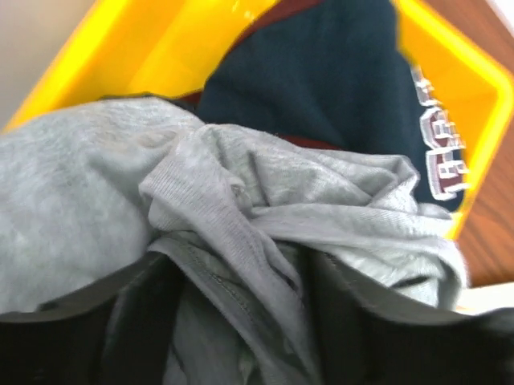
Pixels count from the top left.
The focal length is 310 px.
To get to the yellow bin seen at <161, 47> in this view, which way must the navy garment seen at <322, 74> slide, left or right?
left

If the robot picked up the yellow bin seen at <161, 47> and carried it to the navy garment seen at <322, 74>, would that object end up farther from the camera or closer to it than where it started?
closer

